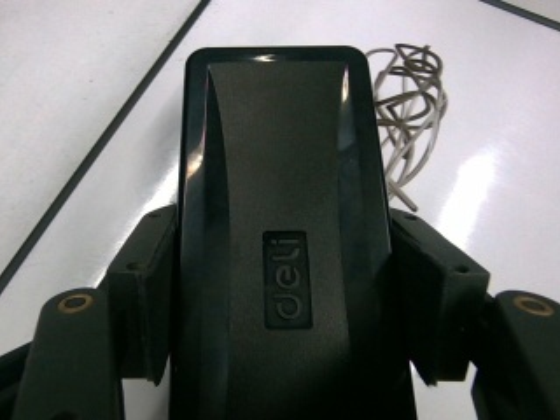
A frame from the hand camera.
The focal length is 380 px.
- Depth reading at the point at 135,396? Answer in a sentence.
- It's 8.9 cm away.
- How far does the camera sit from the point at 553,244? Answer in a sentence.
- The depth is 12.6 cm.
- how far away is the black eraser near 280,237 from the camera in this shot
Answer in a sentence.
- That's 8.0 cm.
- What is the distance between the camera and the point at 461,237? Tell me briefly.
- Estimated at 12.3 cm.
- Need to know if the point at 433,363 is further from the camera than the point at 541,105. True or false?
- false
- Judging by depth only, is the point at 419,23 nearer to the viewer than the point at 415,300? True or false?
- false
- how far away is the point at 415,300 from the point at 553,244
Tell me briefly.
- Around 7.9 cm, point to point.
